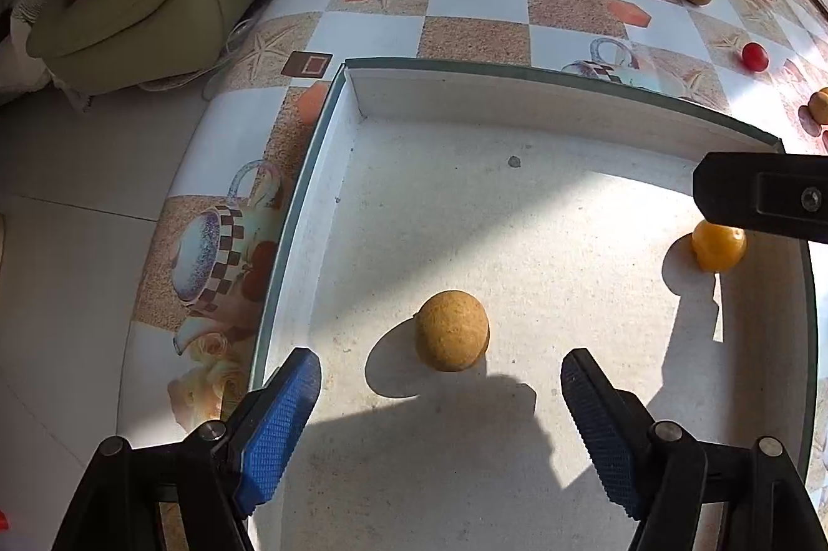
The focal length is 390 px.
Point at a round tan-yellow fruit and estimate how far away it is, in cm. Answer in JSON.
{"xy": [452, 321], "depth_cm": 11.9}
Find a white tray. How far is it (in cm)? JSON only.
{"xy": [434, 501], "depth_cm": 11.9}
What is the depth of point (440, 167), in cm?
16.3
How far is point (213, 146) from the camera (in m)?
0.171
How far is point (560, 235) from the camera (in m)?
0.150
